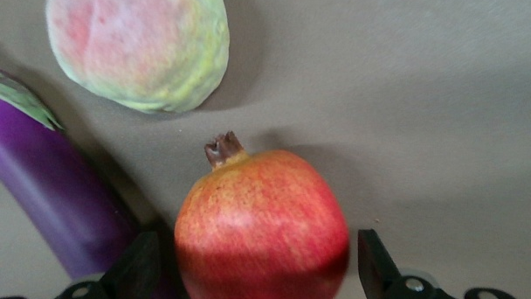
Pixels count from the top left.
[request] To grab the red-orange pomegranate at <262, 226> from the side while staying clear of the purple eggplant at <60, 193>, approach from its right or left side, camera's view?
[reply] right
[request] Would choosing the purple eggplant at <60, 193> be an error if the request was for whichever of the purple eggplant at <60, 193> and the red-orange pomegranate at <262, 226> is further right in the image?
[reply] yes
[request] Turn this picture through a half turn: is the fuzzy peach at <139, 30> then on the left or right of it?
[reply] right
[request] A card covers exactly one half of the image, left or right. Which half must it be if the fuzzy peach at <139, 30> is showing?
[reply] right
